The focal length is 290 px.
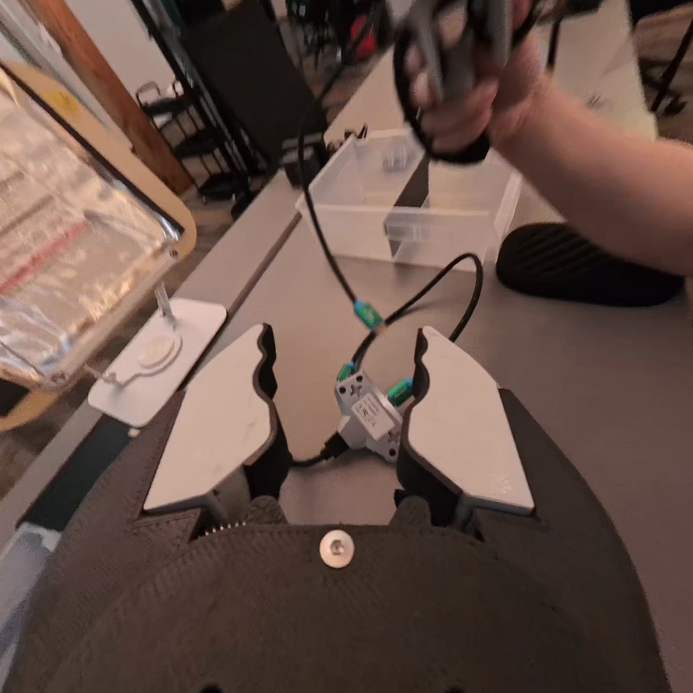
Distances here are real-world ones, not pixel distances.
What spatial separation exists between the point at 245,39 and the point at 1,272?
1008mm

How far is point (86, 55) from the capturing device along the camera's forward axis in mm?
1953

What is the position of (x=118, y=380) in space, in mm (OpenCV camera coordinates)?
(-369, 55, 470)

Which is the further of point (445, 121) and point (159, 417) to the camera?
point (445, 121)

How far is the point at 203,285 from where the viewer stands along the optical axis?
1.873 feet

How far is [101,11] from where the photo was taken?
10.879 feet

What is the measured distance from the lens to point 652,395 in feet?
0.907

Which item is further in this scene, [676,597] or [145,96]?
[145,96]

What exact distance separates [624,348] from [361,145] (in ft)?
1.662

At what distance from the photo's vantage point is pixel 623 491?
244mm

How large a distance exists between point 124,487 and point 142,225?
0.415 metres

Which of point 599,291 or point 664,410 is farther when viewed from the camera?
point 599,291

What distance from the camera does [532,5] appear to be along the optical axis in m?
0.164

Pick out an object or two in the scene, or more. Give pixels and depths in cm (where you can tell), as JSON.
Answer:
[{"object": "black lead", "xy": [330, 452], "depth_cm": 30.4}, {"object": "small silver switch", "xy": [365, 414], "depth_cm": 30.1}, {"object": "white stand", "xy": [157, 360], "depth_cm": 46.7}, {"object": "clear plastic box", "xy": [408, 221]}]

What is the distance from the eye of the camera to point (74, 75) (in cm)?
310.7

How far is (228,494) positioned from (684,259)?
41.7 centimetres

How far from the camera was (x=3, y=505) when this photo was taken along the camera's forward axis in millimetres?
401

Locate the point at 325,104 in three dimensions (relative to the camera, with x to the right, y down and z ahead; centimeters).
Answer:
(-21.2, -246.7, 296.4)
